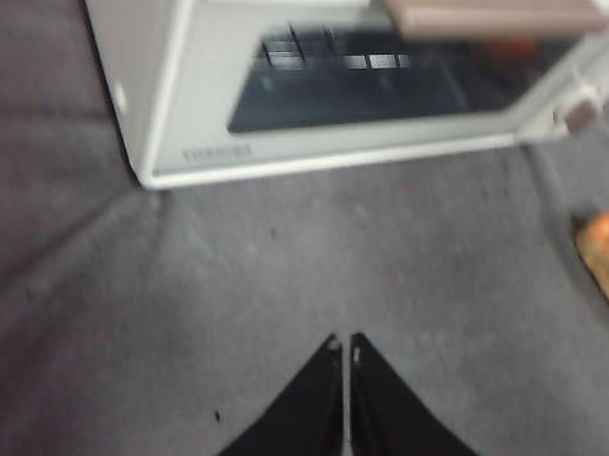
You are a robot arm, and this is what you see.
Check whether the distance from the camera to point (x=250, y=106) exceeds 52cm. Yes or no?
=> no
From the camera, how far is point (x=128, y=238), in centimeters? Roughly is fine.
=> Point (x=128, y=238) sits about 35cm away.
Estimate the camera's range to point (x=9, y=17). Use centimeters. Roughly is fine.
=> I'd estimate 40cm.
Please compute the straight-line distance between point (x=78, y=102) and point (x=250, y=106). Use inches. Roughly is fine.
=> 6in or so.
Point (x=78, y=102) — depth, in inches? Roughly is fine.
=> I'd estimate 15in.
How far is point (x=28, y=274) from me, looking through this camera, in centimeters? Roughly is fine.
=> Estimated at 32cm.
